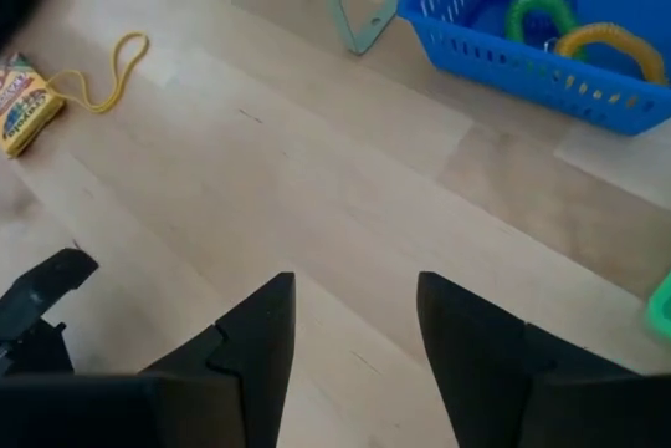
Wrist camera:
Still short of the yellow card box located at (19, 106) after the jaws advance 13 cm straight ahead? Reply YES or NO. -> YES
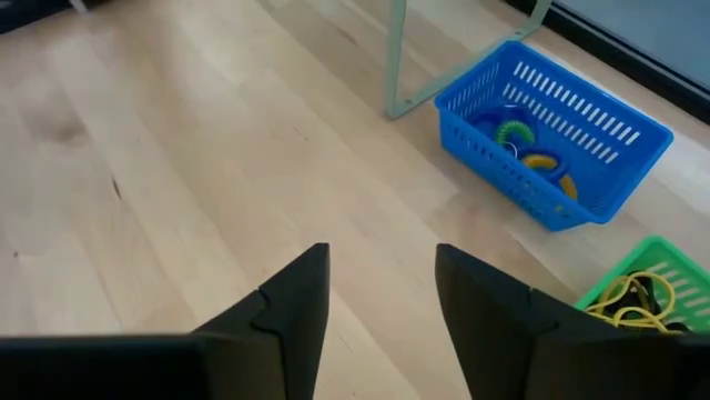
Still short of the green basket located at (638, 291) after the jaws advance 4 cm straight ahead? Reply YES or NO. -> YES
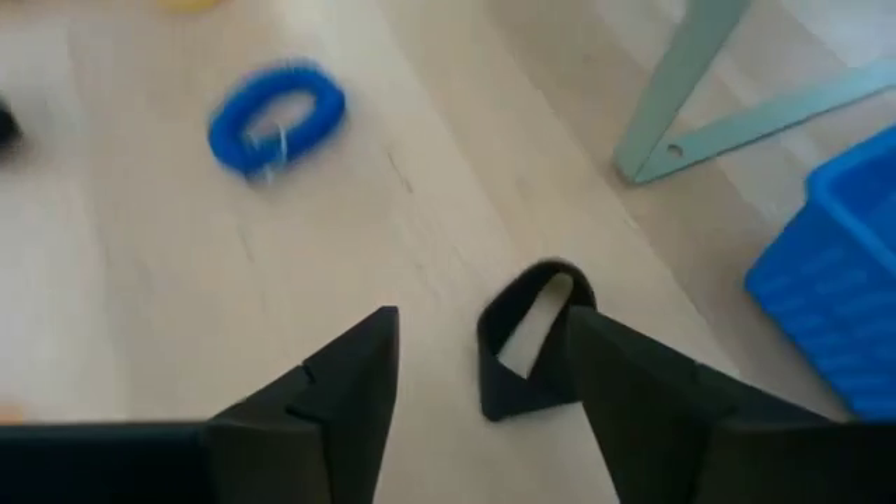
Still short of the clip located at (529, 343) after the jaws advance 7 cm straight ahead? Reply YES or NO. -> NO
